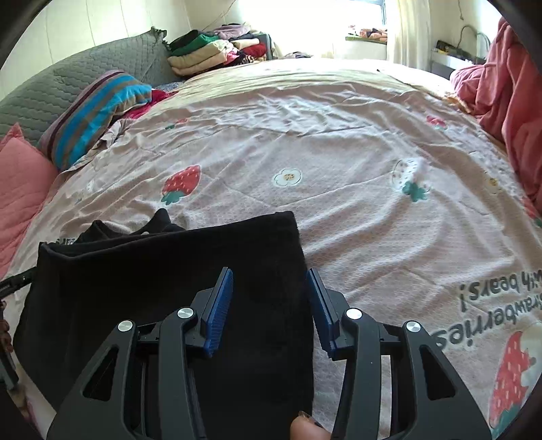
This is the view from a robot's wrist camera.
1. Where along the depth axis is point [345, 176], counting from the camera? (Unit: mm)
217 mm
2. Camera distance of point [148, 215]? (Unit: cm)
23.1 cm
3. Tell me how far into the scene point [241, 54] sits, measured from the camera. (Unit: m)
1.310 m
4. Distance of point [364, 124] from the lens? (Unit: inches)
11.3 in
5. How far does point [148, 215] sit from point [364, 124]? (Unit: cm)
34.7 cm
